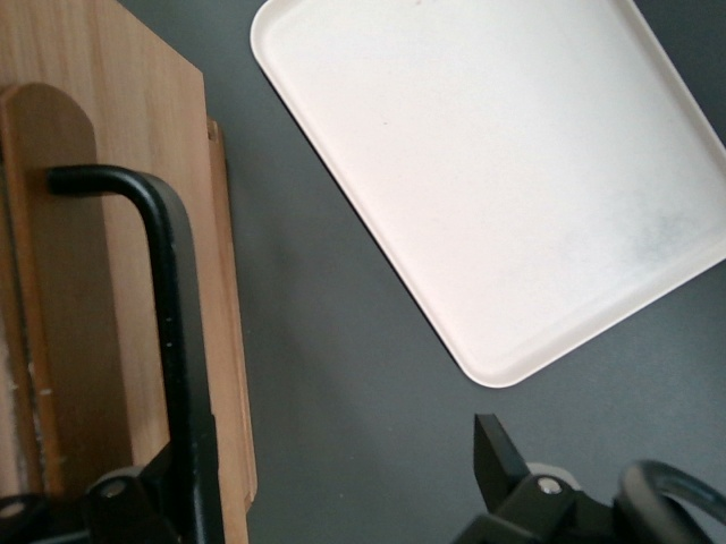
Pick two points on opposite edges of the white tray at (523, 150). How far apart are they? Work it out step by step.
Actual size ≈ 27.1 cm
Edge pixels: (360, 214), (651, 33)
Apparent size = √((651 − 360)² + (214 − 33)²) = 343 px
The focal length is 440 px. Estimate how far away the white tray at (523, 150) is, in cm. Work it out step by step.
Distance from the camera = focal length × actual size ÷ apparent size = 440 × 27.1 ÷ 343 = 34.8 cm
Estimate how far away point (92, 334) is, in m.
0.127
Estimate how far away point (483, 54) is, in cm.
35.6
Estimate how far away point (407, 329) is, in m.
0.384
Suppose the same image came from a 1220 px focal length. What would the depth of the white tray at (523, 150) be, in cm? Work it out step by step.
Distance from the camera = focal length × actual size ÷ apparent size = 1220 × 27.1 ÷ 343 = 96.4 cm
